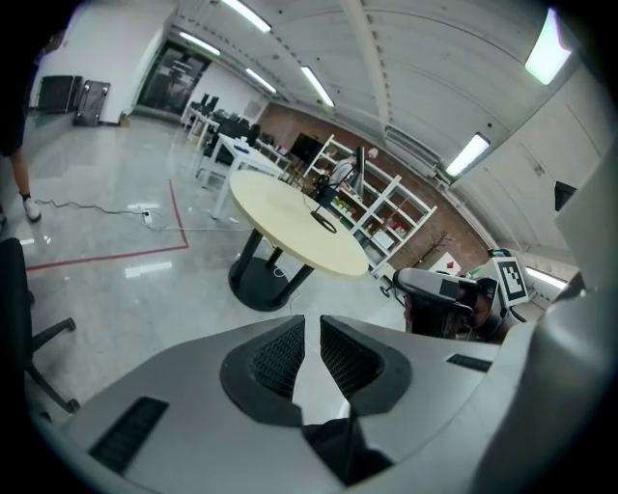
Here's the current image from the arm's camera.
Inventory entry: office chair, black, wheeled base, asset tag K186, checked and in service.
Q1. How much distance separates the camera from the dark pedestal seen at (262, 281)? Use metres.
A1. 1.19 metres.

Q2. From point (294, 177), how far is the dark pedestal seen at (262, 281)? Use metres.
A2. 3.61 metres.

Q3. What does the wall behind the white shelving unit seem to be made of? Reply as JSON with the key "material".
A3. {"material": "brick"}

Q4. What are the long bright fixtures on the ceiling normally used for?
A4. Lighting the room

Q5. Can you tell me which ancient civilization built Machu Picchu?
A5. Machu Picchu was built by the Inca civilization in the 15th century.

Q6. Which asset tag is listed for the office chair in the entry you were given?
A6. K186

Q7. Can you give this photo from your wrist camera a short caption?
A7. Gripper's view of a robotics workspace

